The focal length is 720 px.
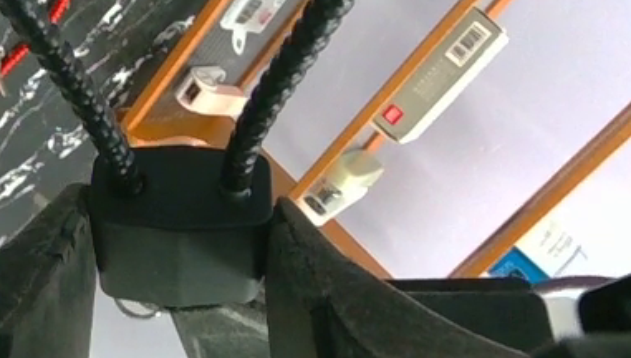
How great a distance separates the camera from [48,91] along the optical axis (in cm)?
48.0

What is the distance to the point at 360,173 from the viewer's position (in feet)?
1.959

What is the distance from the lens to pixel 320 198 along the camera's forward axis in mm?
592

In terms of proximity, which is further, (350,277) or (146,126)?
(146,126)

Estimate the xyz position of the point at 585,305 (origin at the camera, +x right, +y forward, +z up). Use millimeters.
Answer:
(86, 256, -41)

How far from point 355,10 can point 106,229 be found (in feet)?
2.445

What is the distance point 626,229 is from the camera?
81.4 cm

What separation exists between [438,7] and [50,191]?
477 millimetres

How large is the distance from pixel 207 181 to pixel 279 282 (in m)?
0.026

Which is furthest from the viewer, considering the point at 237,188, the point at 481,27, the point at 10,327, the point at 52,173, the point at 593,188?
the point at 593,188

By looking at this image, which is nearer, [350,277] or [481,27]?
[350,277]

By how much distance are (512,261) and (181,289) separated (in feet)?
1.585

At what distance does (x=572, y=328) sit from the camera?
25.2 cm

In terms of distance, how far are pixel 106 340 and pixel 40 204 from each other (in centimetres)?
28.1

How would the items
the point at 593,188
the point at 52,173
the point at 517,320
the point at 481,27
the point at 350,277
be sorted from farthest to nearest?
the point at 593,188 > the point at 52,173 > the point at 481,27 > the point at 517,320 > the point at 350,277

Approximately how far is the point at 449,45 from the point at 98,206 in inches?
17.91

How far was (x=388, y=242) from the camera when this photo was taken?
0.828 meters

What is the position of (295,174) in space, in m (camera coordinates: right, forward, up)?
(-0.025, 0.830, 0.005)

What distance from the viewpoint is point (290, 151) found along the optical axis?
833mm

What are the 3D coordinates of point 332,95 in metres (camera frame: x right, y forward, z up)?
(0.016, 0.832, 0.096)

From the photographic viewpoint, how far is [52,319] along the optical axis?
3.53 inches

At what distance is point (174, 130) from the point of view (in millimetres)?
621

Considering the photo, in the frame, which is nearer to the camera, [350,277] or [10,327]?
[10,327]
